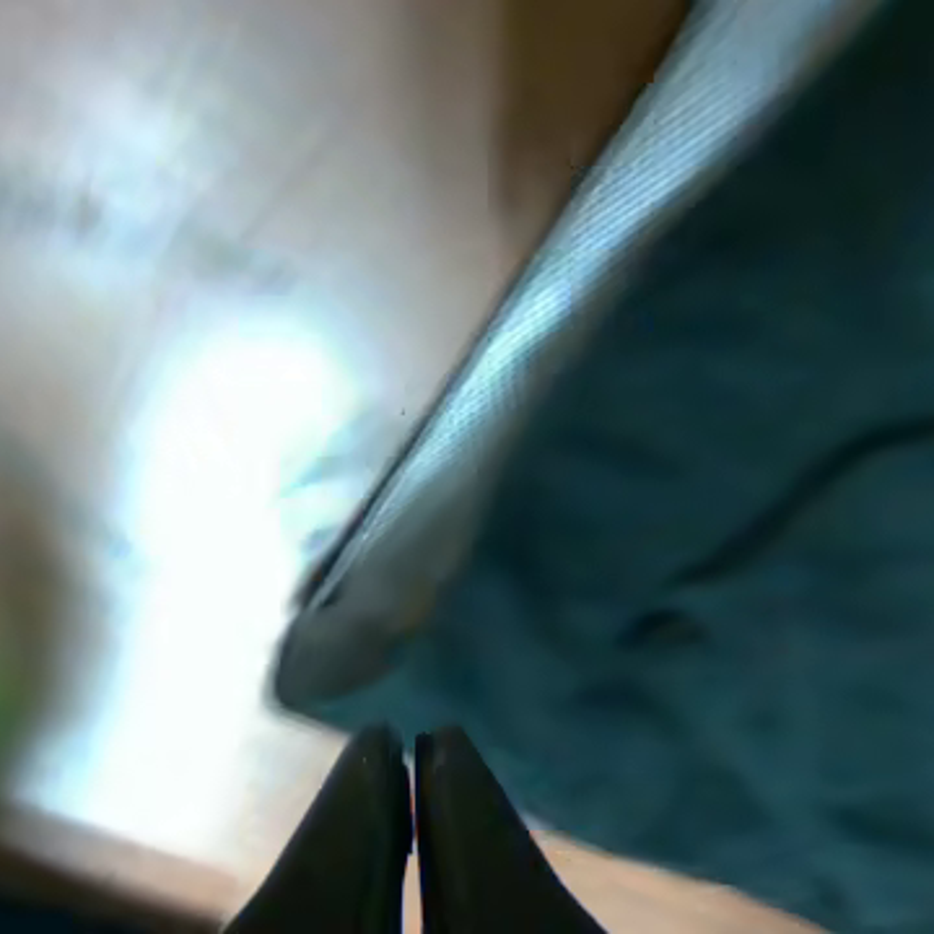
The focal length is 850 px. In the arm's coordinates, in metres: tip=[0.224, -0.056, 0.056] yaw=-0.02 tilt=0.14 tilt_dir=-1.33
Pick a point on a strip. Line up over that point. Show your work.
Strip: at (483, 419)
Spot straight below the gripper: (393, 448)
Error right in the picture ~ 0.016 m
Error up in the picture ~ 0.007 m
Picture right, in the arm's axes = (cos(yaw), sin(yaw)) = (cos(-0.02), sin(-0.02)) = (1.000, -0.020)
Picture up, in the arm's axes = (-sin(yaw), cos(yaw)) = (0.020, 1.000)
Move = error right * picture right + error up * picture up = 0.016 * (1.000, -0.020) + 0.007 * (0.020, 1.000) = (0.016, 0.007) m
Target = tip + move = (0.224, -0.056) + (0.016, 0.007) = (0.240, -0.049) m
Length of the move = sqrt(0.016**2 + 0.007**2) = 0.017 m
Lined up to begin with (within 0.02 m)? 0.017 < 0.02, so yes
